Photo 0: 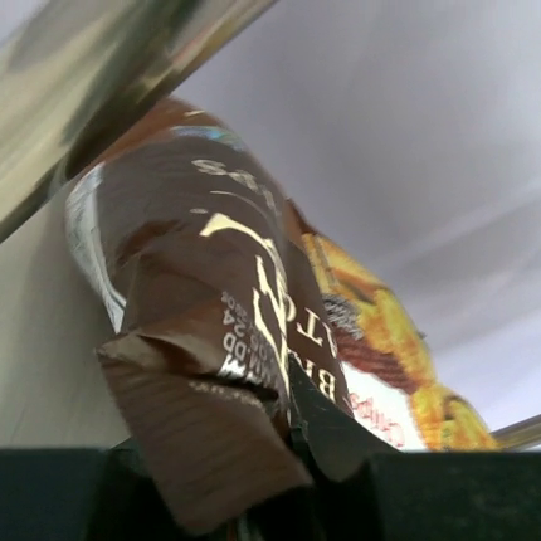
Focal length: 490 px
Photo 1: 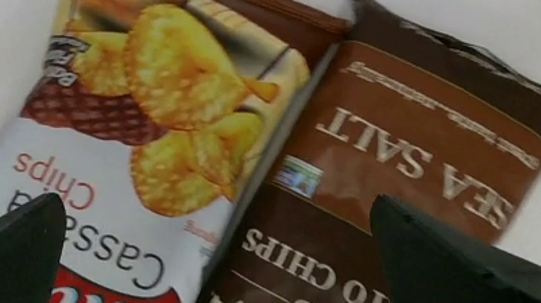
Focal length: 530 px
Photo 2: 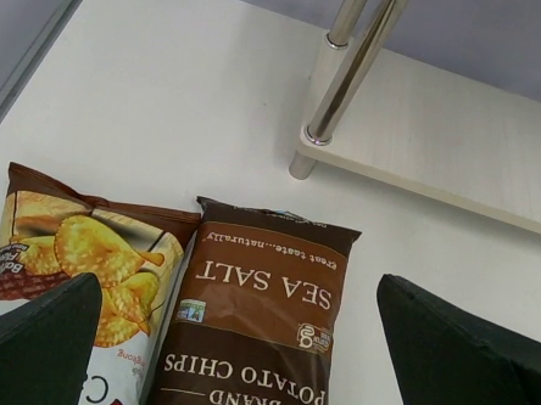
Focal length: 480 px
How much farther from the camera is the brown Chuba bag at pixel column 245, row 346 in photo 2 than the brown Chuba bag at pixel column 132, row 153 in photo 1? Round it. 5 inches.
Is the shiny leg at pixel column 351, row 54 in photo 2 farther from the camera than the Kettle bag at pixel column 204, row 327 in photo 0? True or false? True.
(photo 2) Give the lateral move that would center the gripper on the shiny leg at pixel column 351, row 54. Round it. 3 inches right.
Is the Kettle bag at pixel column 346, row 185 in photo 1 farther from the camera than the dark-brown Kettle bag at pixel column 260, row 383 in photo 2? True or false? False.
